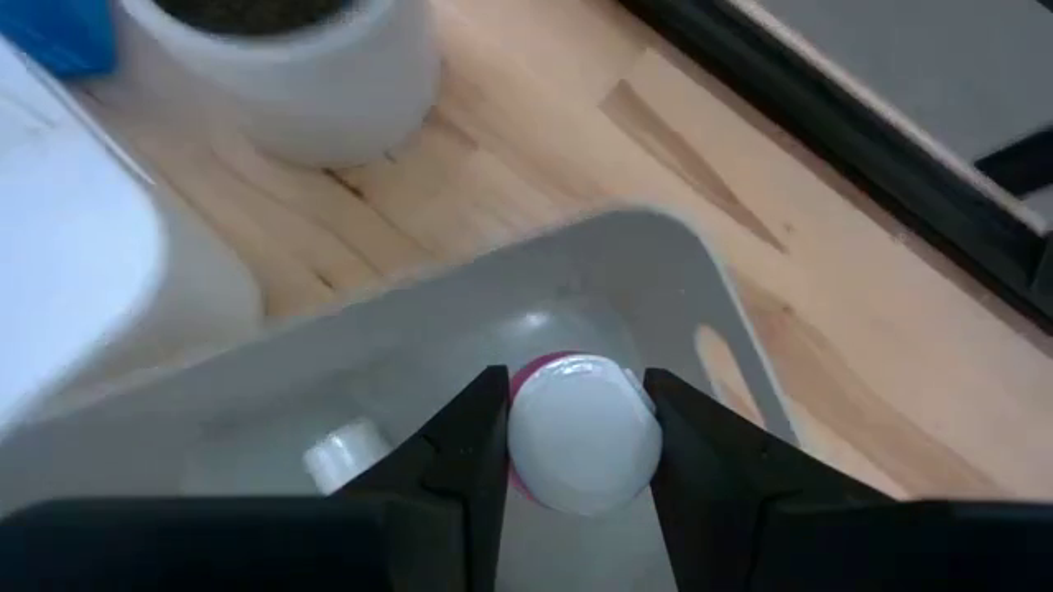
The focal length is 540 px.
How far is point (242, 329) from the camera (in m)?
0.193
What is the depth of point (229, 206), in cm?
22.0
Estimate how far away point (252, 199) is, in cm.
22.1
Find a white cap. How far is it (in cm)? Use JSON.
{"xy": [579, 438], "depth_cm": 8.6}
